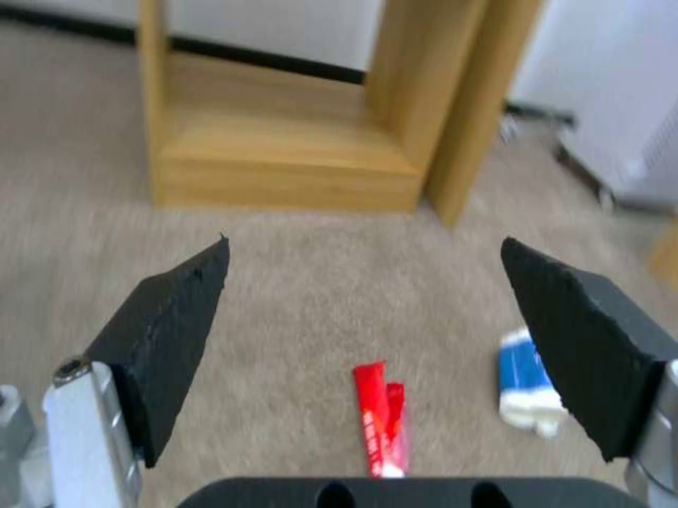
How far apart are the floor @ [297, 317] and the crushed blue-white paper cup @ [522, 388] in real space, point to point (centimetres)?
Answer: 36.3 centimetres.
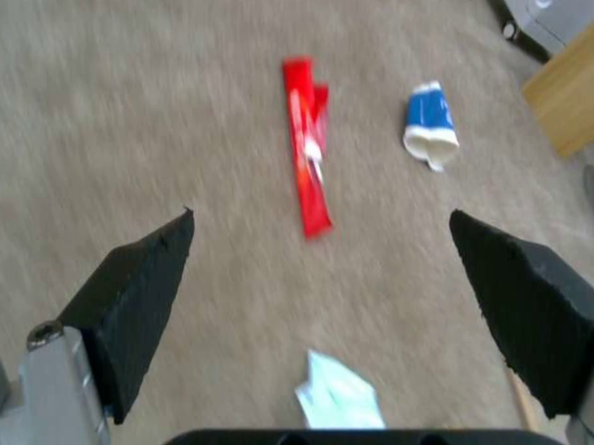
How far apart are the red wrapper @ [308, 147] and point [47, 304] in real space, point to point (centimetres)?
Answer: 31.5 centimetres.
